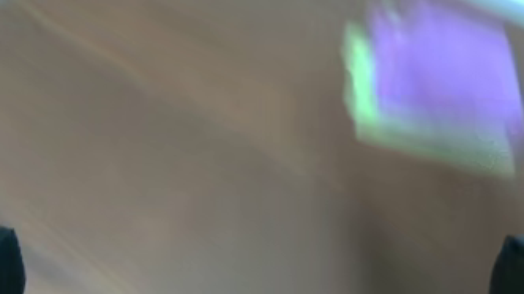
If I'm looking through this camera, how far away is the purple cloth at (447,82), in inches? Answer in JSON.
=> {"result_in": 18.9}
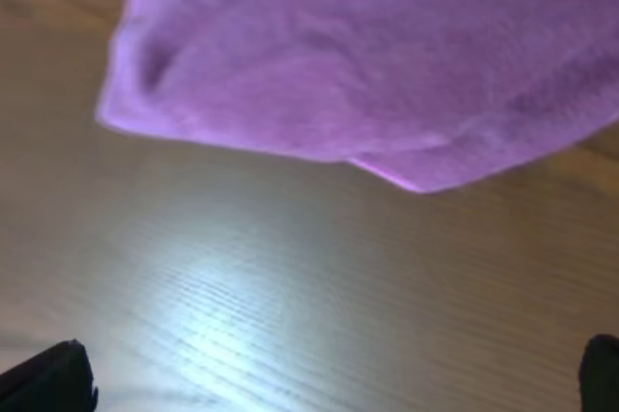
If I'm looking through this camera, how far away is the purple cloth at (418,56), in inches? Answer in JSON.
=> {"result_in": 10.1}
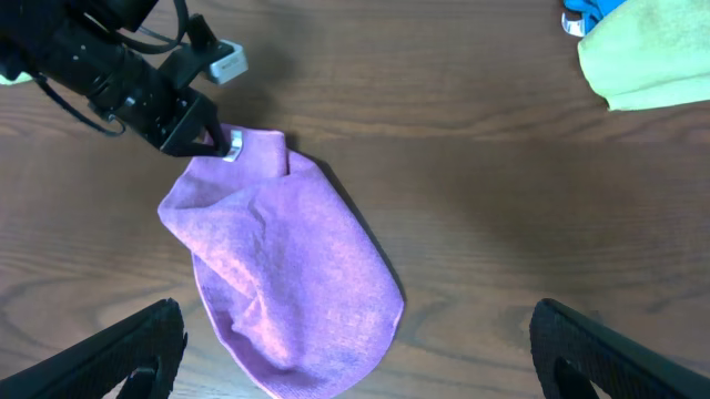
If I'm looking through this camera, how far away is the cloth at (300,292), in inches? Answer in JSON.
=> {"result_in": 13.4}
